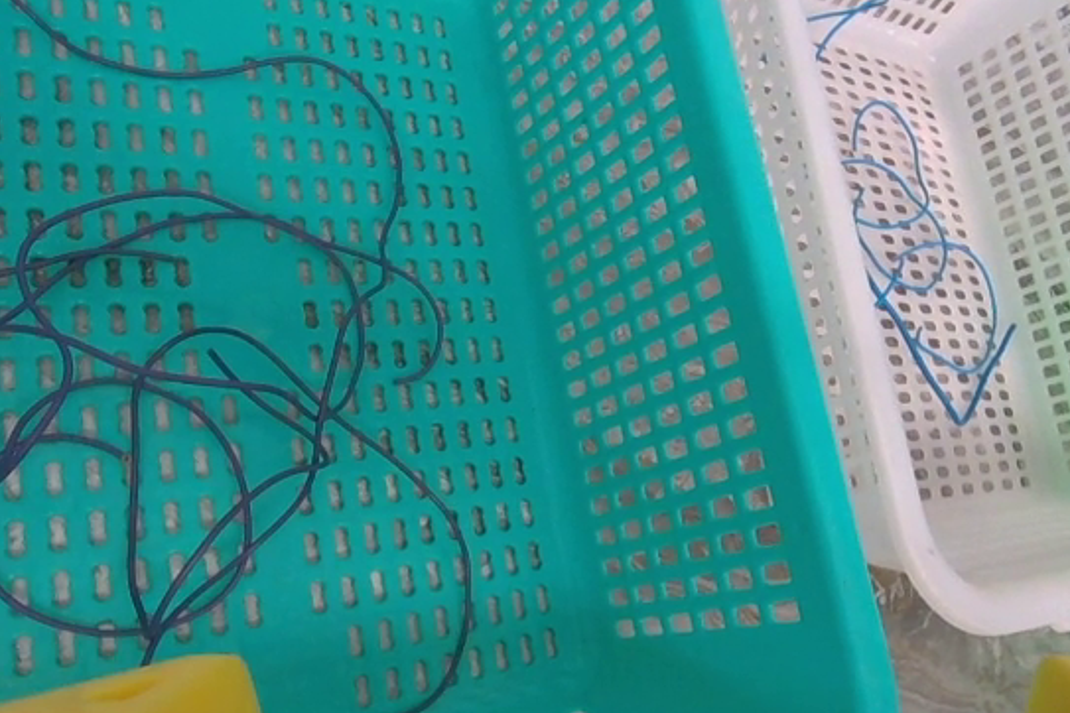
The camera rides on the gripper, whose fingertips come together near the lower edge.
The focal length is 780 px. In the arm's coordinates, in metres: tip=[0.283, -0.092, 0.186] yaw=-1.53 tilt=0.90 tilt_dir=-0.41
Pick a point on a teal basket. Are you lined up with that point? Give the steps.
Teal basket: pixel (668, 708)
Spot straight below the gripper: (369, 687)
Error right in the image: about 0.082 m
Error up in the image: about -0.005 m
Image right, in the arm's axes = (cos(yaw), sin(yaw)) = (cos(-1.53), sin(-1.53)) = (0.041, -0.999)
Image up, in the arm's axes = (-sin(yaw), cos(yaw)) = (0.999, 0.041)
Move = error right * image right + error up * image up = 0.082 * (0.041, -0.999) + (-0.005) * (0.999, 0.041) = (-0.002, -0.082) m
Target = tip + move = (0.283, -0.092) + (-0.002, -0.082) = (0.281, -0.174) m
Distance to move = sqrt((-0.002)^2 + (-0.082)^2) = 0.082 m
Lined up (within 0.02 m)? 0.082 >= 0.02, so no
